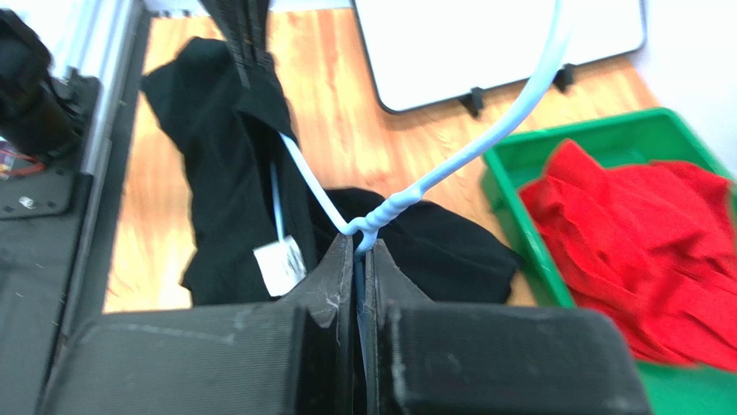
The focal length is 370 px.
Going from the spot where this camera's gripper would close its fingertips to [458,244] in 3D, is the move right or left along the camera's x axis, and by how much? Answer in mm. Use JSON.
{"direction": "right", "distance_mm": 86}

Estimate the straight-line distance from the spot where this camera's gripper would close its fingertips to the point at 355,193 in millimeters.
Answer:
237

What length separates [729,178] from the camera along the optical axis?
15.15 inches

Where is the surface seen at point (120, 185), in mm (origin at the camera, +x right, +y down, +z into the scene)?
(-276, -23, 418)

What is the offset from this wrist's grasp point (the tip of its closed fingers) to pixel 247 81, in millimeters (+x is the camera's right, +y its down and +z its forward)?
(-58, -79, 35)

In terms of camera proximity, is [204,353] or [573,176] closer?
[204,353]

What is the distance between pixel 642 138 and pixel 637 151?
2.0 cm

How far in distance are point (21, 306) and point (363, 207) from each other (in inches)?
13.16

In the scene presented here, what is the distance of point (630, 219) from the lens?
28.9cm

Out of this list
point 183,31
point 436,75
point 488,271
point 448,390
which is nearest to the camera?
point 448,390

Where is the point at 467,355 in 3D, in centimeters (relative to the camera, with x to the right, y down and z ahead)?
(0.9, 1.3, 3.2)

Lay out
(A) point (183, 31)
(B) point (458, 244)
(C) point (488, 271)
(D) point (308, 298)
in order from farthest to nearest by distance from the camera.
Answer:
(A) point (183, 31)
(B) point (458, 244)
(C) point (488, 271)
(D) point (308, 298)

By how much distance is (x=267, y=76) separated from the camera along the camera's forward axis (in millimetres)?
184

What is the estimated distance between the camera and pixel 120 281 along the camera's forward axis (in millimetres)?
362

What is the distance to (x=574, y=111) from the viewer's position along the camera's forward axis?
50.5cm

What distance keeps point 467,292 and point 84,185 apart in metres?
0.418

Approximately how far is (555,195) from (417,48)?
241 millimetres

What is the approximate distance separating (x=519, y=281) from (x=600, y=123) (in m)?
0.205

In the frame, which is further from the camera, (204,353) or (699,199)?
(699,199)

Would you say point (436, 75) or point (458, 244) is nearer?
point (458, 244)

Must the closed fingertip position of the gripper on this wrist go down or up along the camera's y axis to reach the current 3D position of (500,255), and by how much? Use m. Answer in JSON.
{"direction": "down", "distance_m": 0.024}

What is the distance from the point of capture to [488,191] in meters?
0.419

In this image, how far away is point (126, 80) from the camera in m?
0.492

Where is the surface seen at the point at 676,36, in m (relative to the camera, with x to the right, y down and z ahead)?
(0.418, -0.226, 0.490)

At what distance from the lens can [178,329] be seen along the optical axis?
0.033m

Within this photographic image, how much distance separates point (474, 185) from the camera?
0.438 m

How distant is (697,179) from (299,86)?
47.2cm
